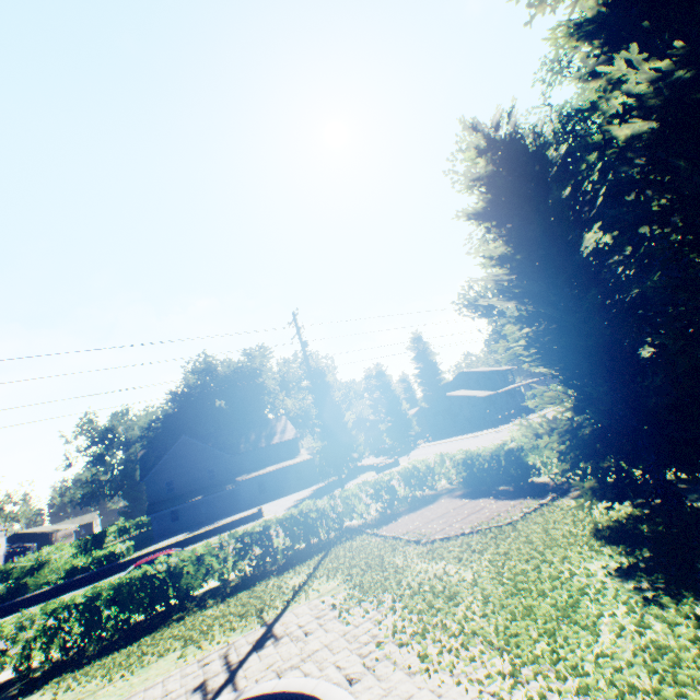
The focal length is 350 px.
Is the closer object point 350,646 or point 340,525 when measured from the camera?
point 350,646

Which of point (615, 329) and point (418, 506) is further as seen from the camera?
point (418, 506)

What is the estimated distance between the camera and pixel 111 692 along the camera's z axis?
8.36 meters

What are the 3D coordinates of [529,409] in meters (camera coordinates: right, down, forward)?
(24.59, 8.15, 47.84)

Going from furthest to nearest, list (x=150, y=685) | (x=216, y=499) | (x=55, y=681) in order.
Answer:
1. (x=216, y=499)
2. (x=55, y=681)
3. (x=150, y=685)

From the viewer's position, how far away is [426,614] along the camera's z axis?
7.46 m

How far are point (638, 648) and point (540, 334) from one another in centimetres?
730

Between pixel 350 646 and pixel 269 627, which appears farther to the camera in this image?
pixel 269 627

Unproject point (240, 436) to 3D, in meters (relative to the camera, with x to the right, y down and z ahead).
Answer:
(-16.52, 13.07, 52.59)

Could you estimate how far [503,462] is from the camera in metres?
15.3

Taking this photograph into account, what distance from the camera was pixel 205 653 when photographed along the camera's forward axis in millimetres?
8844

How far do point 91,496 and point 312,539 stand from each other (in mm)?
87723

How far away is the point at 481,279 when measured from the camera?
11414mm

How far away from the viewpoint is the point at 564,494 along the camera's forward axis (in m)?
12.1

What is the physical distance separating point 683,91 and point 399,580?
11.8 metres

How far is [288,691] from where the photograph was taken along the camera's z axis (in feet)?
20.8

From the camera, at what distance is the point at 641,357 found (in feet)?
30.0

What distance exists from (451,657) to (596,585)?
3.13 meters

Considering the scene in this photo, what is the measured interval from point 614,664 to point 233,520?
28.9 metres

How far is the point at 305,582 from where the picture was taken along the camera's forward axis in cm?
1155

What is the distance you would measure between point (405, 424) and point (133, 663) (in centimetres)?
5409

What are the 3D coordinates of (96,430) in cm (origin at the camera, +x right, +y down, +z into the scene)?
(-5670, 1800, 7838)

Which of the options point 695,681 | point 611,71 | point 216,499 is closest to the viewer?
point 695,681
